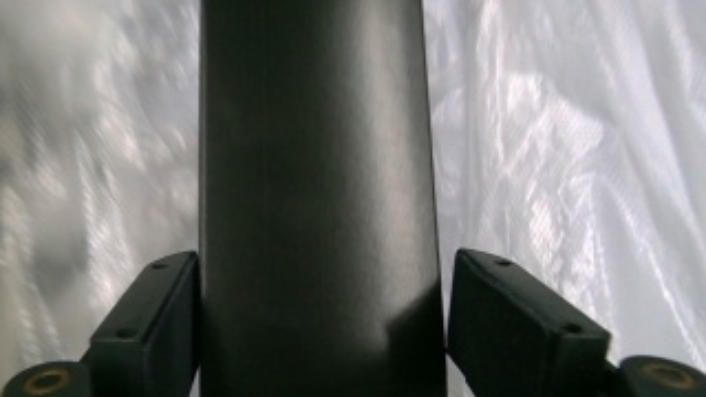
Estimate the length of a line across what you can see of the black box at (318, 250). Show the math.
Real size ≈ 4.5 cm
Opposite edges: (199, 252), (435, 250)
Size in the image = √((435 - 199)² + (252 - 250)²) = 236 px
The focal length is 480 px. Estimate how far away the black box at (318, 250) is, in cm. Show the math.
Distance = focal length × real size / size in the image = 480 × 4.5 / 236 = 9.2 cm
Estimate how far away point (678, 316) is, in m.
0.16
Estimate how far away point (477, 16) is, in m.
0.16
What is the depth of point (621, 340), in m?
0.16
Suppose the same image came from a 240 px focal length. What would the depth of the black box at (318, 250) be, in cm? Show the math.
Distance = focal length × real size / size in the image = 240 × 4.5 / 236 = 4.6 cm
